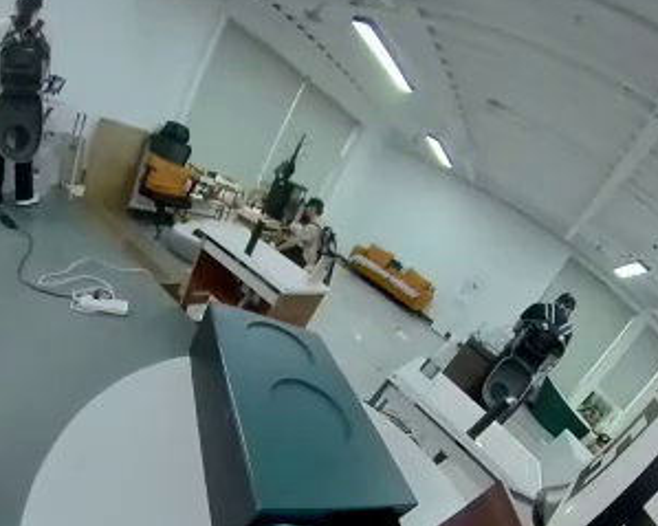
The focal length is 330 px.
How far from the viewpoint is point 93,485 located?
0.514ft

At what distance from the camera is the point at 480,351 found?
302.4 cm

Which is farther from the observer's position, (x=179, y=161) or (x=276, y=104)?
(x=276, y=104)

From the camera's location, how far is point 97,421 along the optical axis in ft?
0.672

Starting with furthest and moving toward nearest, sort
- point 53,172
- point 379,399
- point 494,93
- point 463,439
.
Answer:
point 494,93, point 53,172, point 379,399, point 463,439

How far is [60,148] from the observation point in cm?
247.0

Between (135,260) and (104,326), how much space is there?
88.2cm

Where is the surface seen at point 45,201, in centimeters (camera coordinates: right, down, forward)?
(-231.2, -69.0, 230.5)

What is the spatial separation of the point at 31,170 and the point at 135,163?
1.595 meters

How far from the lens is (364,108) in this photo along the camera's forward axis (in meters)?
6.470

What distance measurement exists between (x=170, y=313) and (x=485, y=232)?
542.7cm

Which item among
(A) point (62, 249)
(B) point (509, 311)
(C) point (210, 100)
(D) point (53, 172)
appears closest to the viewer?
(A) point (62, 249)

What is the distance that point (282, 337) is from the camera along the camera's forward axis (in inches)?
14.07

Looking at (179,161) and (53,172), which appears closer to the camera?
(53,172)

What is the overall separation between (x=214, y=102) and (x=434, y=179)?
3779 millimetres

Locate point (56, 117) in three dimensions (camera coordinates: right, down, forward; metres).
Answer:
(-2.209, -1.433, 2.362)

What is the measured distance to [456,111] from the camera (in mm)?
4419

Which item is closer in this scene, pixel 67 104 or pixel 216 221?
pixel 67 104

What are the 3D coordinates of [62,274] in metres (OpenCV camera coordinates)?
(-1.459, -0.030, 1.539)

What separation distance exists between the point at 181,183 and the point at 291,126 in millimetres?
2377

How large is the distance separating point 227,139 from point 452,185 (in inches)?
146.40

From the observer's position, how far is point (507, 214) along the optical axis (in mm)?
5659

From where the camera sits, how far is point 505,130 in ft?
13.600
